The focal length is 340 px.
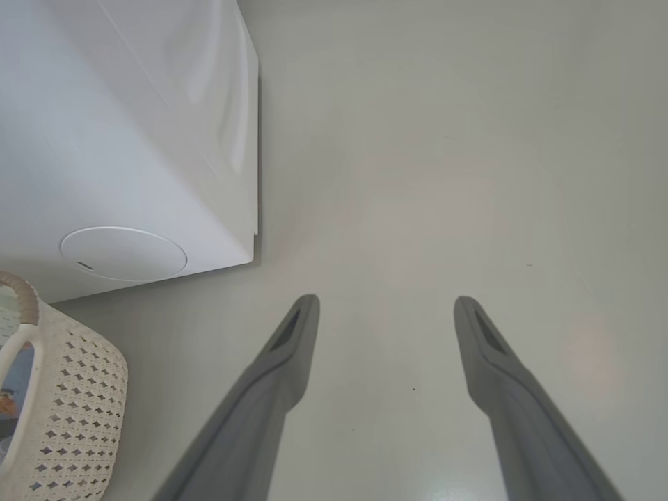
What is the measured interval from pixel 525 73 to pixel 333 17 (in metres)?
0.367

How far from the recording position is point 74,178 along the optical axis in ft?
0.846

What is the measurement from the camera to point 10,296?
32.0cm

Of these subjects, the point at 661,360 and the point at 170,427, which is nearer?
the point at 661,360

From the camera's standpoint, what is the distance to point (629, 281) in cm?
30.3

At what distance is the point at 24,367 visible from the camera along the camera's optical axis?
1.008ft

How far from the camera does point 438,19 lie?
578 mm

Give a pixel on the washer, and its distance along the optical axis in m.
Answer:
[71, 139], 0.230 m

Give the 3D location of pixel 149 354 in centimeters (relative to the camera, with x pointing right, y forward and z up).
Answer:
(-19.0, 37.9, -10.9)

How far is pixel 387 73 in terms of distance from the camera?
1.734 ft

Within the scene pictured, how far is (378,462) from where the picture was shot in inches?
11.10

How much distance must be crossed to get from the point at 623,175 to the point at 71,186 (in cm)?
52.9

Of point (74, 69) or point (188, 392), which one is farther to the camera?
point (188, 392)

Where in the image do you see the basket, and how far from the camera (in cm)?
(71,389), 29.0 cm

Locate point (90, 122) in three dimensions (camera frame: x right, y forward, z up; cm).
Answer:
(-14.6, 22.0, 7.7)

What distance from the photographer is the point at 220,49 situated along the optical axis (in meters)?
0.410

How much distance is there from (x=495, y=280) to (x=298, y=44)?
53.0cm

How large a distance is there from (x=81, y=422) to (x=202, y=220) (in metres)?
0.188
